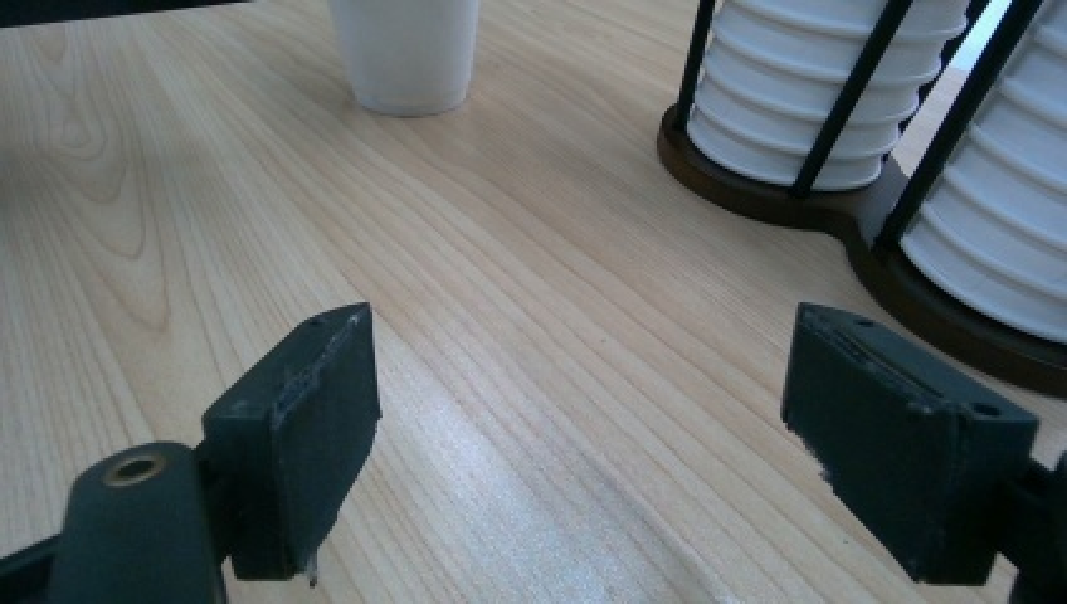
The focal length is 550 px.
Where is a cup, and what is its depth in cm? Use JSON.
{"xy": [406, 39], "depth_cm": 24.2}
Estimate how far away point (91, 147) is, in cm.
23.0
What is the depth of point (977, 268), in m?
0.17
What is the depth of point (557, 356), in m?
0.16
